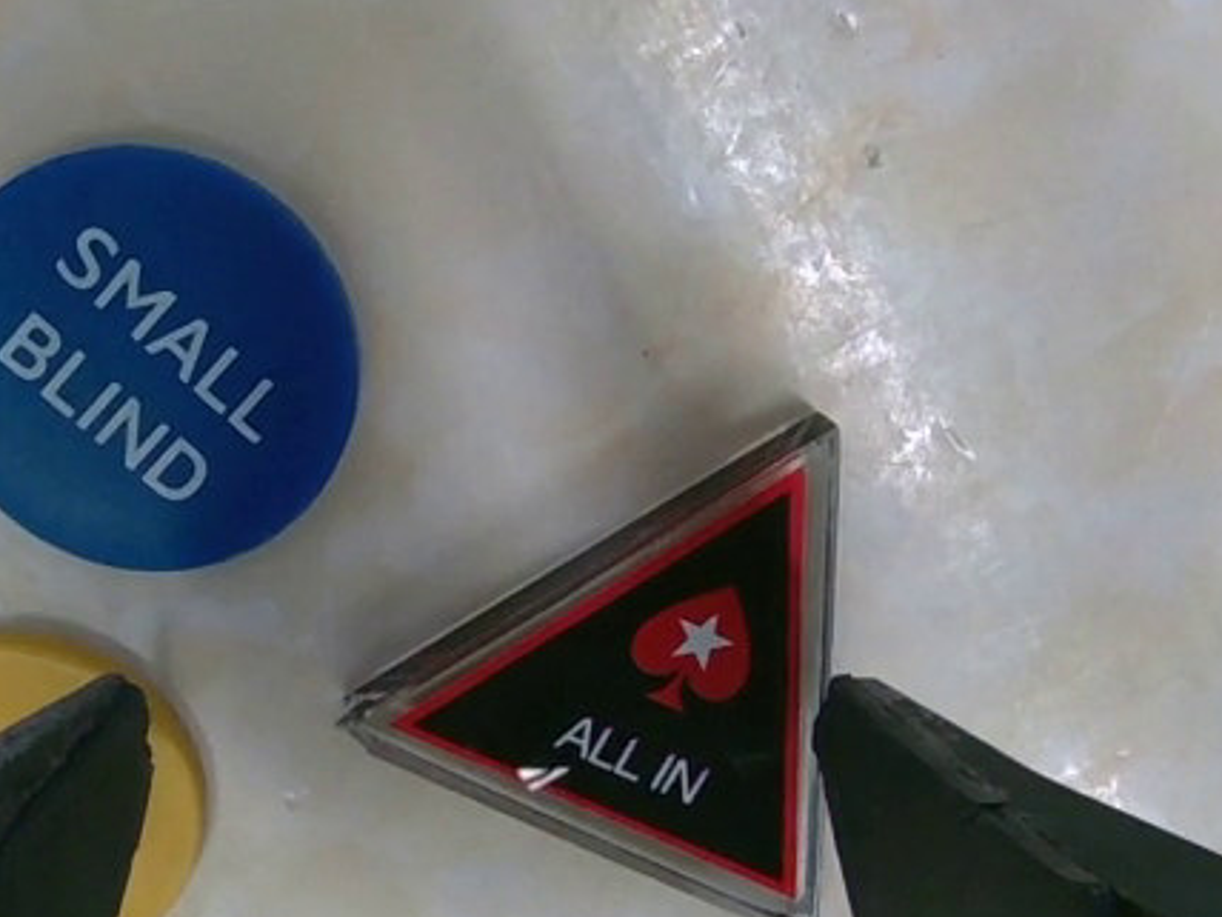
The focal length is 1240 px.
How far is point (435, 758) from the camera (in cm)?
15.5
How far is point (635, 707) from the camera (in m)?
0.15
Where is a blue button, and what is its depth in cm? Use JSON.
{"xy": [141, 318], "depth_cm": 13.8}
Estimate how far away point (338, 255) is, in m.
0.14
